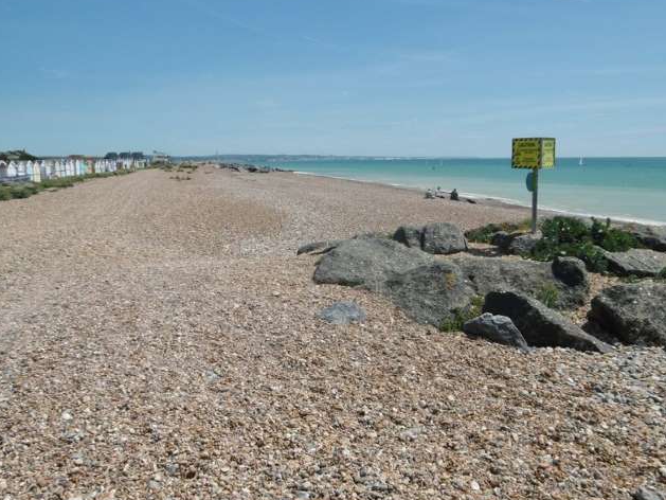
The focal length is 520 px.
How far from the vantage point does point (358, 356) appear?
17.4 ft

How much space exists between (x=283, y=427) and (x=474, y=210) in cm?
2043

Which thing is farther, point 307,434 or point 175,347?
point 175,347

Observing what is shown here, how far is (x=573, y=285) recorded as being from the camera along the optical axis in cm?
710

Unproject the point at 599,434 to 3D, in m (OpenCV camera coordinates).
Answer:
(2.00, 1.39, 3.84)

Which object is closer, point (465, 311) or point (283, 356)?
point (283, 356)

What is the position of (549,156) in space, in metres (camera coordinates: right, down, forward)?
(5.11, -2.21, 11.95)

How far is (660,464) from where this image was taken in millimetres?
3481

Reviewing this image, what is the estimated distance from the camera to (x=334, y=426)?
13.3 ft

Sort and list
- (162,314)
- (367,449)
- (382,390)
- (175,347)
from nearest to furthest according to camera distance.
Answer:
(367,449), (382,390), (175,347), (162,314)

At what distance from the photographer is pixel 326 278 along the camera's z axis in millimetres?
7796

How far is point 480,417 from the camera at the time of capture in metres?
4.14

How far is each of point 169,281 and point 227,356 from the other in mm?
3389

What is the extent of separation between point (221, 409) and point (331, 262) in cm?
412

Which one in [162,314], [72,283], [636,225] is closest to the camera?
[162,314]

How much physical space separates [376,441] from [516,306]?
110 inches

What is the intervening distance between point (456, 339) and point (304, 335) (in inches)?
66.7

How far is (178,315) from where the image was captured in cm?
655

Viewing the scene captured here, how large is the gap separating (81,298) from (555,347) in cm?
642

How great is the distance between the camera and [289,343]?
5581 mm

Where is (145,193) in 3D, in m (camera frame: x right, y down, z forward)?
(-10.70, -3.25, 29.77)

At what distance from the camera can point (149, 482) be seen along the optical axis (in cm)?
340
